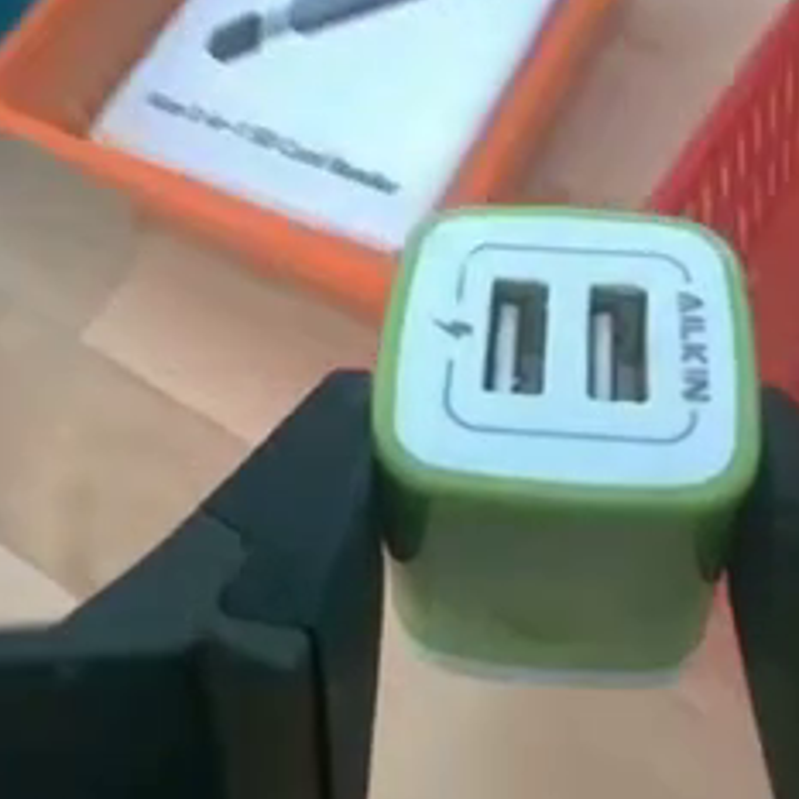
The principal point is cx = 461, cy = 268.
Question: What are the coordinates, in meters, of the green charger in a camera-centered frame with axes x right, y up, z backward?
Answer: (0.009, -0.015, -0.089)

